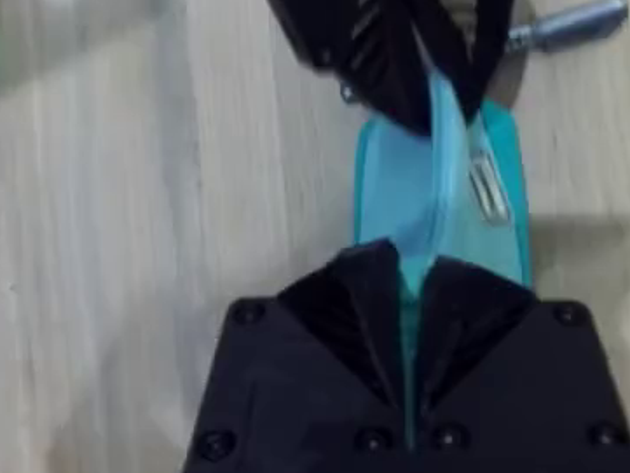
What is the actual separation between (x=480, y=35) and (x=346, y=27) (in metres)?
0.053

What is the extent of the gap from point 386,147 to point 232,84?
11.1 centimetres

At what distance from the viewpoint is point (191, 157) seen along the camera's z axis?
351 mm

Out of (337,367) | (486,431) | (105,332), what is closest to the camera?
(486,431)

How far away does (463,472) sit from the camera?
0.101 metres

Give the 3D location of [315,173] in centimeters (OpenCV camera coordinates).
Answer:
(0.0, -3.2, 33.1)

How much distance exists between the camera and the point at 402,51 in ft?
0.716

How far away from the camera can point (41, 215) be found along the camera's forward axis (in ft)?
1.243

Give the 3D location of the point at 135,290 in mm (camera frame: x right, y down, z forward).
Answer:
(-96, 29, 363)

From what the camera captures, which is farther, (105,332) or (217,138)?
(105,332)

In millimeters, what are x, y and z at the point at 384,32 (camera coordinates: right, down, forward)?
(23, -68, 211)

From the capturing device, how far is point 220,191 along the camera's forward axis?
0.346 meters

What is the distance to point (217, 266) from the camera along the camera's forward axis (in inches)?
13.71

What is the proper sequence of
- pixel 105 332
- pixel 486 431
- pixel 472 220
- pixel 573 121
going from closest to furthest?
pixel 486 431
pixel 472 220
pixel 573 121
pixel 105 332

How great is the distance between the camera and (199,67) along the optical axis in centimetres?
34.8

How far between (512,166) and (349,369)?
0.177 m

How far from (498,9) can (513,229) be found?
3.69 inches

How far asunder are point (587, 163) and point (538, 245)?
0.150ft

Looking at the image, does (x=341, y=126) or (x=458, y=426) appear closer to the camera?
(x=458, y=426)

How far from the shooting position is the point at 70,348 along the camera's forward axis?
37.6 cm

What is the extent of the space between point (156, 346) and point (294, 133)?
137 mm

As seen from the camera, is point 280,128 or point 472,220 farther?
point 280,128

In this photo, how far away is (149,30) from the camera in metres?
0.356
